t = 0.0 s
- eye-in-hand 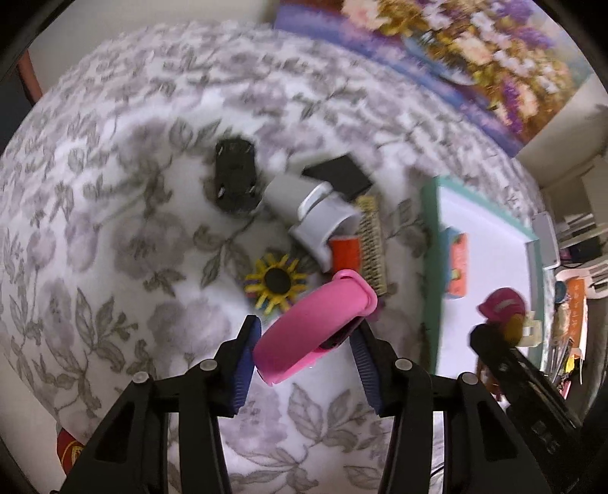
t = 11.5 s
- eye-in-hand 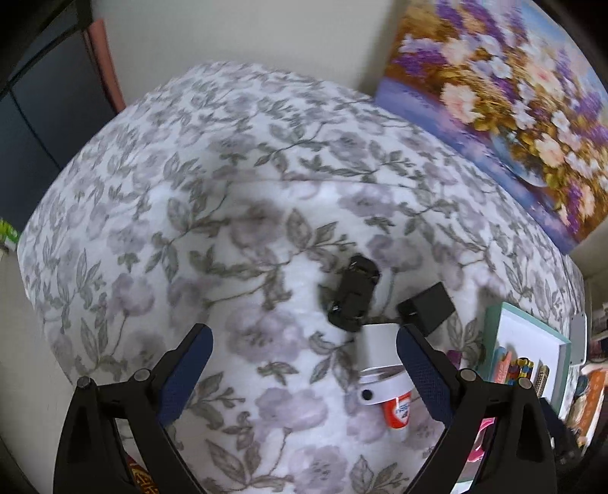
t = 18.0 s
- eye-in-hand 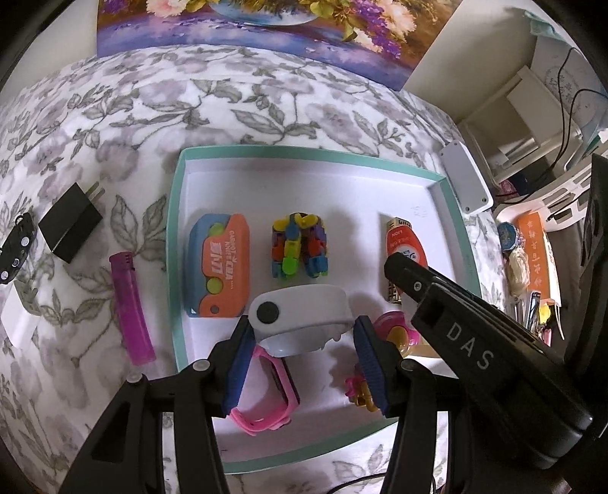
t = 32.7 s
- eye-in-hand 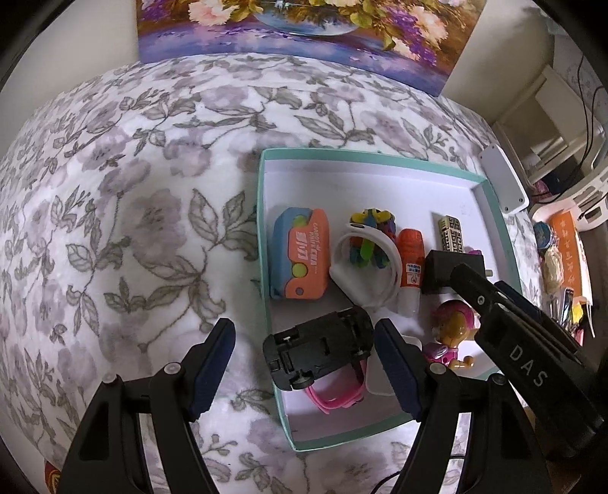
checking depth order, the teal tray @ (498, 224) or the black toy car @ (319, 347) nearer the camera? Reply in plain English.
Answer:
the black toy car
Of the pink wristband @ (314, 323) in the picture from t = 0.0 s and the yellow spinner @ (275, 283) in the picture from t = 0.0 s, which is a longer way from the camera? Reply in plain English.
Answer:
The yellow spinner, I'd say.
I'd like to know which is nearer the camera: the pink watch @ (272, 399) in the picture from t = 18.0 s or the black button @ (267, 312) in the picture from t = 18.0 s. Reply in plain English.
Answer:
I'd say the black button.
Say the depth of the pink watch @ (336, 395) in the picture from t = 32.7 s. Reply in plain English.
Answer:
About 156 millimeters.
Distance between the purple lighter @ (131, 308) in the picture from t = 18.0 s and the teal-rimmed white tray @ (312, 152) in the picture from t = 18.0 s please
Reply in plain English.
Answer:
Best guess: 183 millimeters.
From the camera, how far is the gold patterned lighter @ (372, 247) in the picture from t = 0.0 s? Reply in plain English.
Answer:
The camera is 166 millimeters from the gold patterned lighter @ (372, 247) in the picture from t = 0.0 s.
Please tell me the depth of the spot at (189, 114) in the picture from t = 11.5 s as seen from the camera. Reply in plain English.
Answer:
320 millimeters from the camera.
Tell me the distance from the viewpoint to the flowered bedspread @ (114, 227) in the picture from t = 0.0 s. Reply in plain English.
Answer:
That's 152 millimeters.
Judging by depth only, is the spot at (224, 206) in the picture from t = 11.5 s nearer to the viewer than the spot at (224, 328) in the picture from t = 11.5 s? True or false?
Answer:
False.
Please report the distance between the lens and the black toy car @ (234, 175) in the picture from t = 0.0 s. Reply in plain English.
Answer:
The depth is 160 millimeters.
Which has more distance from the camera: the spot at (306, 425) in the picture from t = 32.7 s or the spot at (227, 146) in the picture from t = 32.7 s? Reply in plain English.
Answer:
The spot at (227, 146) in the picture from t = 32.7 s is the farther one.
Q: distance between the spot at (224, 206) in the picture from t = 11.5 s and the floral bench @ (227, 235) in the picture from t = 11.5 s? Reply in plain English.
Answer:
Somewhere around 38 millimeters.
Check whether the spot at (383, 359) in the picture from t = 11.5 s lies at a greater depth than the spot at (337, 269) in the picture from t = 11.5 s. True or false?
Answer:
False.
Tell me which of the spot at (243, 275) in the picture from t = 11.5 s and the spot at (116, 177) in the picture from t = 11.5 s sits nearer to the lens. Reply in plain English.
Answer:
Looks like the spot at (243, 275) in the picture from t = 11.5 s.
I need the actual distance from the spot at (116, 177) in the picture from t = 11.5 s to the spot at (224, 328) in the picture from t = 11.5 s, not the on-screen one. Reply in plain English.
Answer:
Roughly 298 millimeters.
